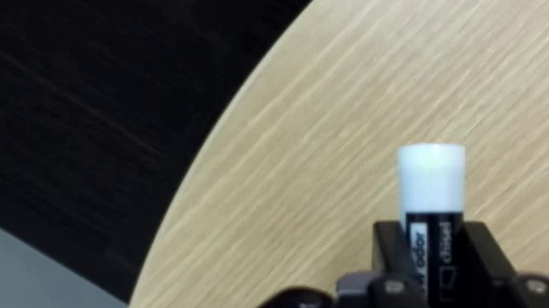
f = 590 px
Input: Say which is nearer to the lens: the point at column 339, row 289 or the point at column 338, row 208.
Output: the point at column 339, row 289
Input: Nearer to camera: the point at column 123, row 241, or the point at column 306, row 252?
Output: the point at column 306, row 252
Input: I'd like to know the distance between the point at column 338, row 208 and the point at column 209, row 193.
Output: 5.7 cm
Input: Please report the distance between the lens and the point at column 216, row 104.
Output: 101.2 cm
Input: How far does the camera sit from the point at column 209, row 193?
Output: 26.4 cm
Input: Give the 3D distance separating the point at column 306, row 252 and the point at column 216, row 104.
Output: 76.8 cm
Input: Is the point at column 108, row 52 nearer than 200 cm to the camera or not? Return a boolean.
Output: true
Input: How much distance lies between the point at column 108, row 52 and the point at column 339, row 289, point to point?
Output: 94.8 cm
